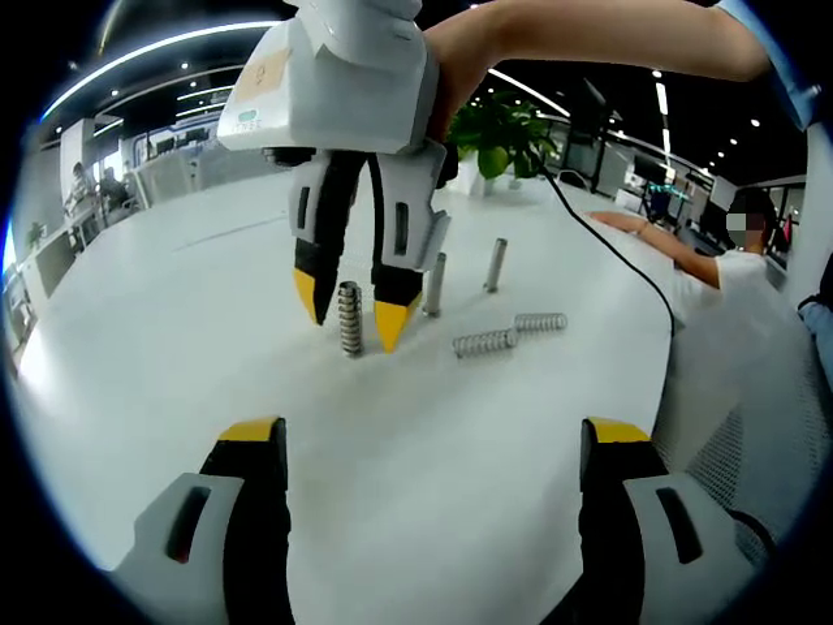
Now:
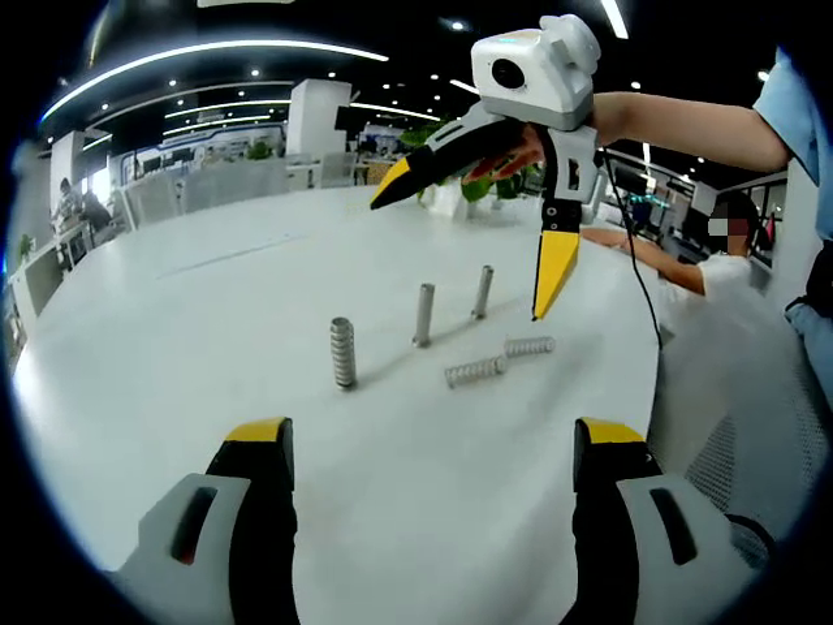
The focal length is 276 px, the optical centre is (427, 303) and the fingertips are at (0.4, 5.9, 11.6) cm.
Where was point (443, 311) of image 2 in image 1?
[454, 283]
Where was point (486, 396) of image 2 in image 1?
[494, 370]
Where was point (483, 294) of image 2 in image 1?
[496, 268]
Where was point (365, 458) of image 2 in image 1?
[368, 428]
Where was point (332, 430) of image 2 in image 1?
[337, 399]
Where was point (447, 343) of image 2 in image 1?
[457, 313]
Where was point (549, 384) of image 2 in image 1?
[559, 362]
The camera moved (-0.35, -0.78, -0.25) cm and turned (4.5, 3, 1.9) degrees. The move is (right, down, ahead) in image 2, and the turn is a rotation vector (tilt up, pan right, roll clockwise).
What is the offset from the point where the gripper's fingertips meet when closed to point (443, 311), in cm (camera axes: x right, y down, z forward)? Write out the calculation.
Match in image 1: (454, 283)
Lens distortion: small
Without the rotation = (454, 283) rotated by (-4.5, -3, -1.9) degrees = (439, 304)
Shift in y = 304 - 311 = -7 px, too small to triangulate
Depth ≈ 30.8 cm
Right of the camera = (x - centre x) * depth / focal length = (443 - 427) * 30.8 / 276 = 1.8 cm
Down from the camera = (y - centre y) * depth / focal length = (311 - 303) * 30.8 / 276 = 0.9 cm
Offset = (right, down, depth) - fingertips = (1.8, 0.9, 30.8) - (0.4, 5.9, 11.6) = (1.4, -5.0, 19.2) cm
Between the fingers? no
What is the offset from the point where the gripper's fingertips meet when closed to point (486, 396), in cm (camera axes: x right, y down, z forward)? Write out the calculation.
Match in image 1: (494, 370)
Lens distortion: small
Without the rotation = (494, 370) rotated by (-4.5, -3, -1.9) degrees = (483, 390)
Shift in y = 390 - 396 = -6 px, too small to triangulate
Depth ≈ 20.6 cm
Right of the camera ≈ 4.6 cm
Down from the camera ≈ 7.3 cm
Offset = (right, down, depth) - fingertips = (4.6, 7.3, 20.6) - (0.4, 5.9, 11.6) = (4.2, 1.4, 9.0) cm
Between the fingers? no
